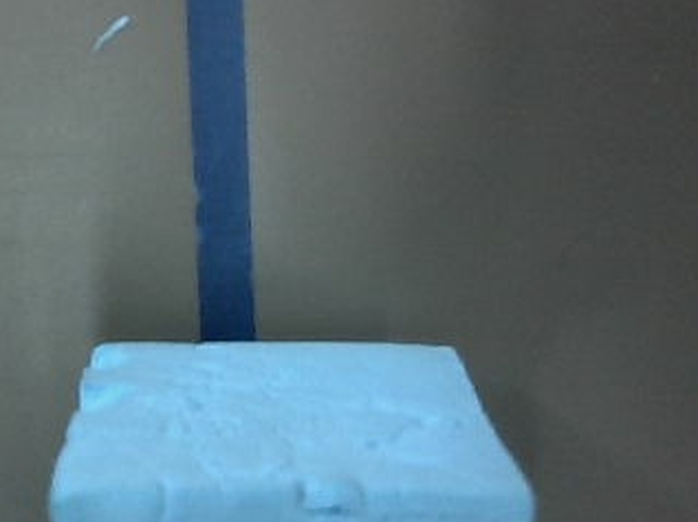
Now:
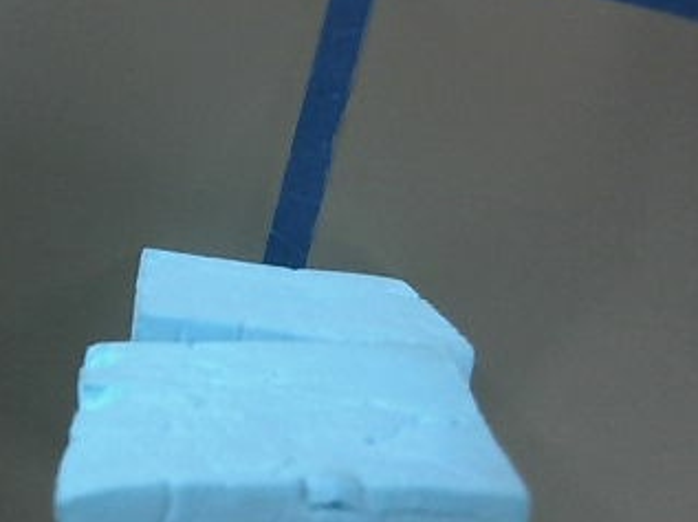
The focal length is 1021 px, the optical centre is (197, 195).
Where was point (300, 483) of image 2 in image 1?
moved
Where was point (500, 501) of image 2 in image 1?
moved
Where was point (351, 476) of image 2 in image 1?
moved
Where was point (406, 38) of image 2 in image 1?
out of view
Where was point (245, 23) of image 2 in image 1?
out of view
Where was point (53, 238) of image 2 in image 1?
out of view
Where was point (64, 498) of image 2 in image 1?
moved
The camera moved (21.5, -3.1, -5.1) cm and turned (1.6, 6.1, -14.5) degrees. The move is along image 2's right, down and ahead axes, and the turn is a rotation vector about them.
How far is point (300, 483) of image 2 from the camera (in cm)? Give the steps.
In image 1: it moved, so can't triangulate
Depth by eye ≈ 12.7 cm
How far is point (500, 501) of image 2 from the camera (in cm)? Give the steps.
In image 1: it moved, so can't triangulate
Depth by eye ≈ 13.0 cm
